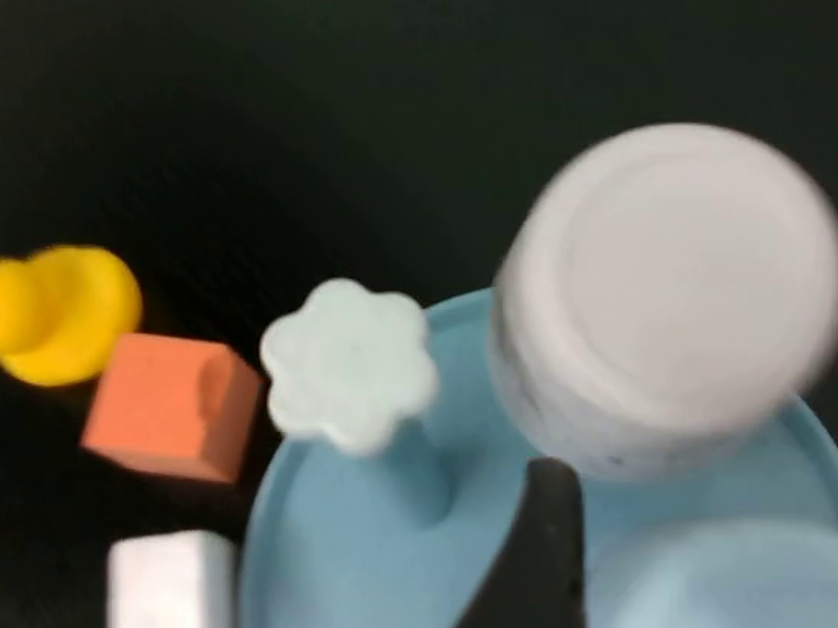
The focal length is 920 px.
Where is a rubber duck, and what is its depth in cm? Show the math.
Pixel: (69, 299)
Endpoints: (71, 247), (71, 383)
Size in pixels = 383 - 247 = 136 px
Physical size: about 4.9 cm
Distance from the camera = focal length * physical size / size in pixels = 920 * 4.9 / 136 = 33.1 cm
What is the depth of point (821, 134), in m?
0.354
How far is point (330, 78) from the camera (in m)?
0.379
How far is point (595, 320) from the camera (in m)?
0.196
